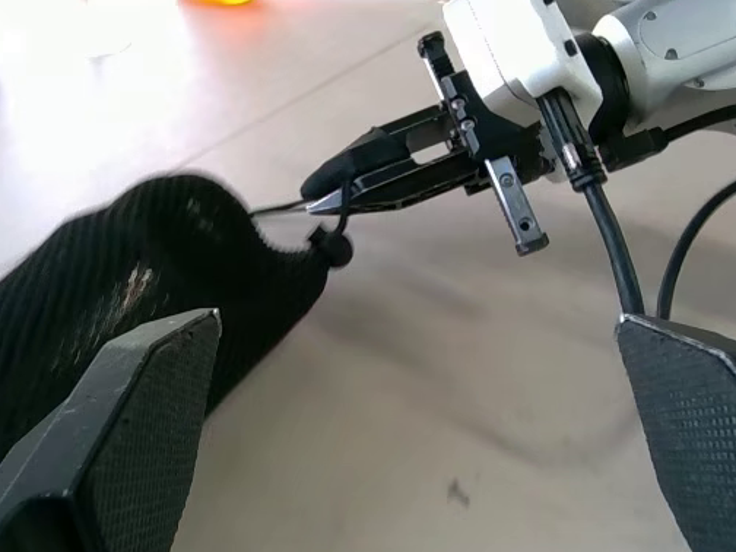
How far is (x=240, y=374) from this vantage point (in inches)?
7.73

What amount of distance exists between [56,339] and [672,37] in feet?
0.760

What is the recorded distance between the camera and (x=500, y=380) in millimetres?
206

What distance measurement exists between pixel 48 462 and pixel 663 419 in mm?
84

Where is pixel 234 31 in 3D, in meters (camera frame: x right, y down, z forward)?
(-0.120, -0.220, 0.517)

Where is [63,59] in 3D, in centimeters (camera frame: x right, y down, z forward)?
(-22.8, -16.3, 42.5)

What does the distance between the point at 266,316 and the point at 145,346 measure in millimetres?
128

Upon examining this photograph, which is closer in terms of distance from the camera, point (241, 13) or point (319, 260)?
point (319, 260)

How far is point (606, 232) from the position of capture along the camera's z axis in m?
0.176

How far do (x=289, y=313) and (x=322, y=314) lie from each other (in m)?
0.017

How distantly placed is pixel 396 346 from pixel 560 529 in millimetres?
82

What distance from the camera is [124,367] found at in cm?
7.2

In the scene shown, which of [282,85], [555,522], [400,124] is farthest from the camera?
[282,85]

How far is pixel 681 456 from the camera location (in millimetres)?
82

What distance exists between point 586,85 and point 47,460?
184mm

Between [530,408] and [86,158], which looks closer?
[530,408]

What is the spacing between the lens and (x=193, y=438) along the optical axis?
0.087 metres

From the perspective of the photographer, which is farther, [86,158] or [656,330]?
[86,158]

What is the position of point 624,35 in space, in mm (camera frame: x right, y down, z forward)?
(94, -88, 213)

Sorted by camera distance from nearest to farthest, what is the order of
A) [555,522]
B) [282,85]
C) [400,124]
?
[555,522], [400,124], [282,85]

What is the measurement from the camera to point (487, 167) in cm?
22.1

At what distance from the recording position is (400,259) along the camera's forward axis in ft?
0.836

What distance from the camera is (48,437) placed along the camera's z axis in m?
0.063
